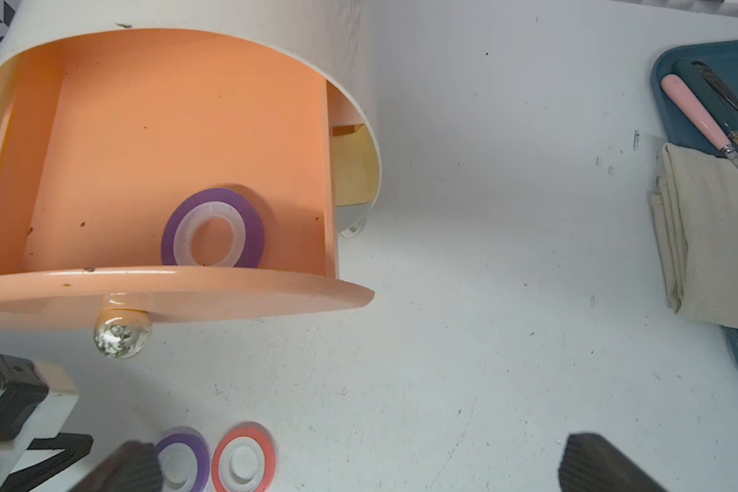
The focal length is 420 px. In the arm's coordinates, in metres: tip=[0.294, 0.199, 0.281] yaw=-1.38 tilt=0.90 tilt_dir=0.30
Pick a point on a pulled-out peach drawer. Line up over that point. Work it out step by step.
Pulled-out peach drawer: pixel (155, 130)
Where the gripper would land: (381, 427)
Error right in the picture ≈ -0.121 m
Error up in the picture ≈ 0.150 m
Picture right, in the arm's axes = (cos(yaw), sin(yaw)) = (cos(-1.38), sin(-1.38)) = (0.190, -0.982)
Picture up, in the arm's axes = (-sin(yaw), cos(yaw)) = (0.982, 0.190)
Move = error right × picture right + error up × picture up = -0.121 × (0.190, -0.982) + 0.150 × (0.982, 0.190) = (0.124, 0.147) m
New position = tip + move = (0.294, 0.199) + (0.124, 0.147) = (0.418, 0.346) m
Length of the move = √(0.124² + 0.147²) = 0.192 m
Lined up to begin with (within 0.02 m)? 0.192 ≥ 0.02, so no
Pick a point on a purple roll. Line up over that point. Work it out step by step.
Purple roll: pixel (212, 228)
Where the gripper would land: (381, 427)
Error right in the picture ≈ -0.078 m
Error up in the picture ≈ 0.090 m
Picture right, in the arm's axes = (cos(yaw), sin(yaw)) = (cos(-1.38), sin(-1.38)) = (0.190, -0.982)
Picture up, in the arm's axes = (-sin(yaw), cos(yaw)) = (0.982, 0.190)
Move = error right × picture right + error up × picture up = -0.078 × (0.190, -0.982) + 0.090 × (0.982, 0.190) = (0.074, 0.094) m
New position = tip + move = (0.294, 0.199) + (0.074, 0.094) = (0.368, 0.293) m
Length of the move = √(0.074² + 0.094²) = 0.120 m
Lined up to begin with (within 0.02 m)? 0.120 ≥ 0.02, so no
